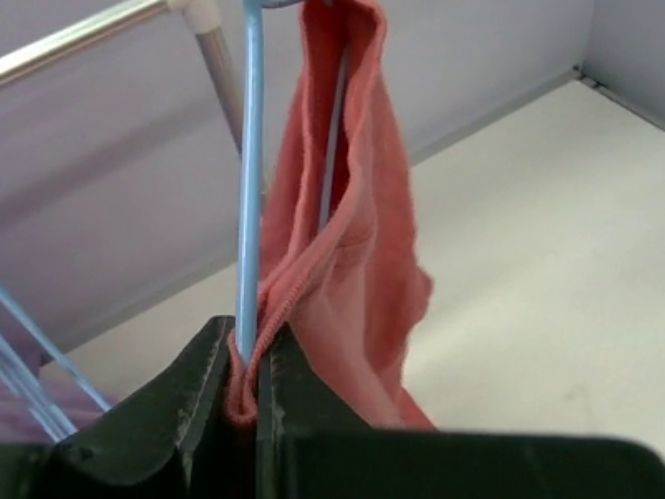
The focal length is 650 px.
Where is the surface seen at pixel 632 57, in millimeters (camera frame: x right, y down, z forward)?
(436, -281, 990)

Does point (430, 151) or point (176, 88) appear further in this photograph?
point (430, 151)

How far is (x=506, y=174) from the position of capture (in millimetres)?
939

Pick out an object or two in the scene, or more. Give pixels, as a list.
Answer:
- hanger [246, 148]

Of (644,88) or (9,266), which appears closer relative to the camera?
(9,266)

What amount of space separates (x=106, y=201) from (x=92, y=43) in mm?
362

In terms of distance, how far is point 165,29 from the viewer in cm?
66.3

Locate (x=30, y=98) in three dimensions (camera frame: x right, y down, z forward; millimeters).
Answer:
(-304, -152, 627)

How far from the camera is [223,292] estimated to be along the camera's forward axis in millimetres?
854

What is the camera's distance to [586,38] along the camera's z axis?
1.048 m

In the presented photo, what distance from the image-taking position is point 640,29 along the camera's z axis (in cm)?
95.5

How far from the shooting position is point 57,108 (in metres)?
0.648

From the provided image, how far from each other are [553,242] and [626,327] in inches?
5.57

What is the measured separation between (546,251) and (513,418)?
238mm

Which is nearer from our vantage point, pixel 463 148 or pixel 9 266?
pixel 9 266

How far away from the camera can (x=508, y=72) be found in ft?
3.307

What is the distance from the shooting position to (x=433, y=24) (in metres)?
0.865

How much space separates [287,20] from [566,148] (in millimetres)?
457
